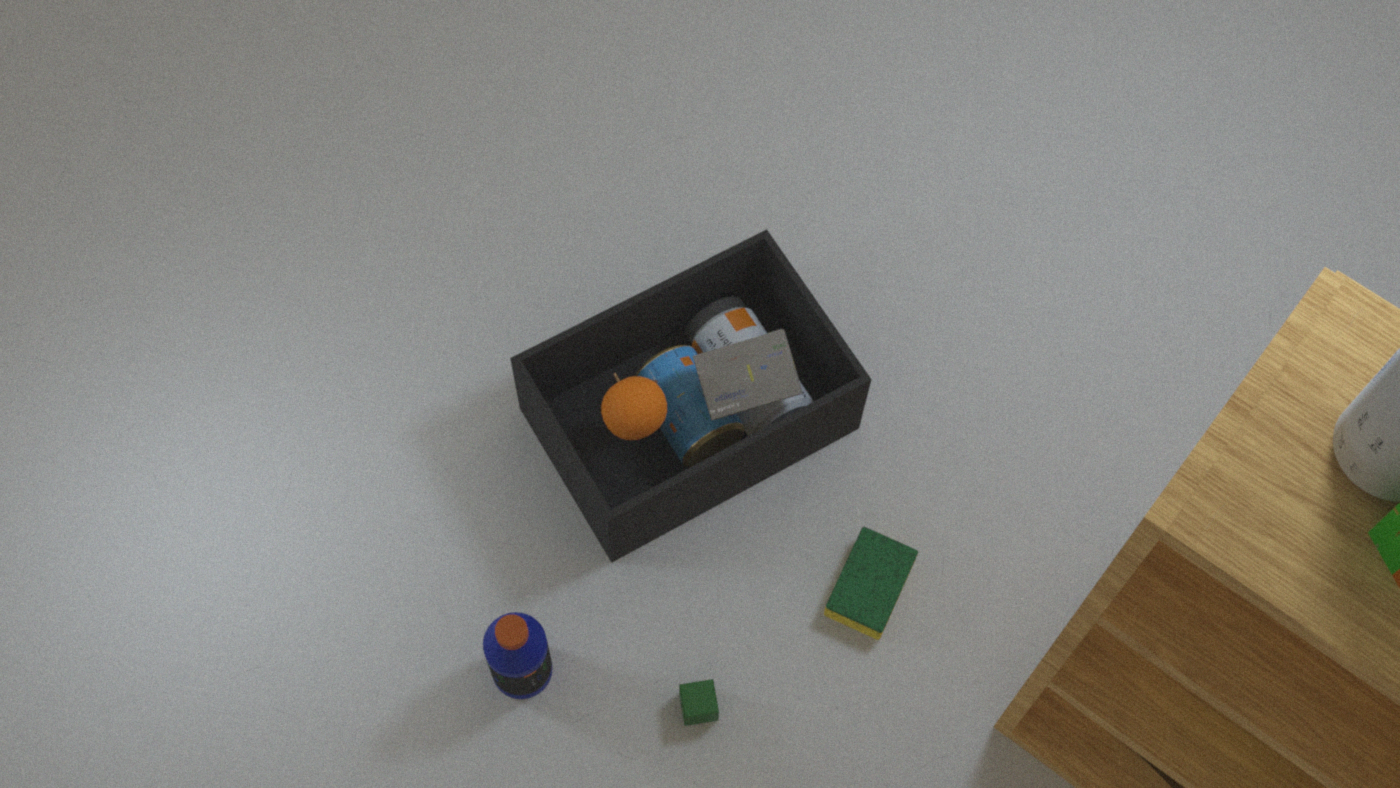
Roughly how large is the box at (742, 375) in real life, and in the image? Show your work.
Real size ~ 9.2 cm
Opposite edges: (702, 387), (792, 361)
Size in the image = sqrt((792 - 702)**2 + (387 - 361)**2) = 94 px
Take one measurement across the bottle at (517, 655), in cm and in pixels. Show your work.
Real size ~ 5.8 cm
Opposite edges: (487, 663), (548, 648)
Size in the image = sqrt((548 - 487)**2 + (663 - 648)**2) = 63 px
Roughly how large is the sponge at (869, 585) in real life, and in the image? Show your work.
Real size ~ 10.1 cm
Opposite edges: (850, 627), (891, 538)
Size in the image = sqrt((891 - 850)**2 + (627 - 538)**2) = 98 px
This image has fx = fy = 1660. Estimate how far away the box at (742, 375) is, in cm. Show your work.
Distance = focal length * real size / size in the image = 1660 * 9.2 / 94 = 162.5 cm
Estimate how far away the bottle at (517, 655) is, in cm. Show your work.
Distance = focal length * real size / size in the image = 1660 * 5.8 / 63 = 152.8 cm
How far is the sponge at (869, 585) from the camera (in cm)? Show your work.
Distance = focal length * real size / size in the image = 1660 * 10.1 / 98 = 171.1 cm
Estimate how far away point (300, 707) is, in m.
1.618
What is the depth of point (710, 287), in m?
1.744
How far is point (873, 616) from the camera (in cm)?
163.7
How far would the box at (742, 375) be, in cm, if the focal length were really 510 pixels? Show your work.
Distance = focal length * real size / size in the image = 510 * 9.2 / 94 = 49.9 cm
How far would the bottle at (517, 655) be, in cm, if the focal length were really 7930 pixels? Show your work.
Distance = focal length * real size / size in the image = 7930 * 5.8 / 63 = 730.1 cm
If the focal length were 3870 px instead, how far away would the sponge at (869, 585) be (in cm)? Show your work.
Distance = focal length * real size / size in the image = 3870 * 10.1 / 98 = 398.8 cm
